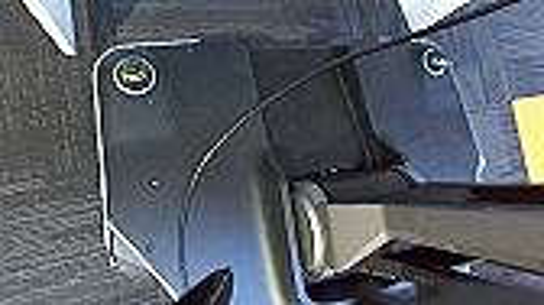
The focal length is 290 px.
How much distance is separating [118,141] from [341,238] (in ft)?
0.978

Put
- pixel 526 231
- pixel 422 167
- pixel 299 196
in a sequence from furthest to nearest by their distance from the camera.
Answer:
1. pixel 422 167
2. pixel 299 196
3. pixel 526 231

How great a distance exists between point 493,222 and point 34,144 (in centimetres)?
74.3

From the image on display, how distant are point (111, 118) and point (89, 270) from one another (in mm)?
397

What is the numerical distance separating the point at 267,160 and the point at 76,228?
1.494ft

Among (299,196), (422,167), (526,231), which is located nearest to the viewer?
(526,231)

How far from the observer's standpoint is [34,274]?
0.570 meters

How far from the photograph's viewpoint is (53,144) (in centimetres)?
59.7

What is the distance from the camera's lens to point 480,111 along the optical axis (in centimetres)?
94.9

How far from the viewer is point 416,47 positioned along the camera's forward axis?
22.07 inches

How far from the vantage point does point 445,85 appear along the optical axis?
562 mm

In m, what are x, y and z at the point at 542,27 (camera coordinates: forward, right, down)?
(1.077, 1.024, -0.496)

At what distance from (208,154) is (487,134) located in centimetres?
98.6

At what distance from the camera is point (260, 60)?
20.02 inches

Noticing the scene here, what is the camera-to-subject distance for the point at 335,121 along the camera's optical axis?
50.8 cm

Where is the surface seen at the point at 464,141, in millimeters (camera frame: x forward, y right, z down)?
(545, 371, -37)

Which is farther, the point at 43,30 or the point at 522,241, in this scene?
the point at 43,30

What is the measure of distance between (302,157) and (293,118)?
0.069m

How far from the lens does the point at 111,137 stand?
37.1 cm

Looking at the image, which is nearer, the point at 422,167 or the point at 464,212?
the point at 464,212

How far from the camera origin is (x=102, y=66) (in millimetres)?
386

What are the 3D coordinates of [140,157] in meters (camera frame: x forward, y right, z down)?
(0.376, -0.165, -0.004)

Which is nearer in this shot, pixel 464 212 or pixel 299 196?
pixel 464 212
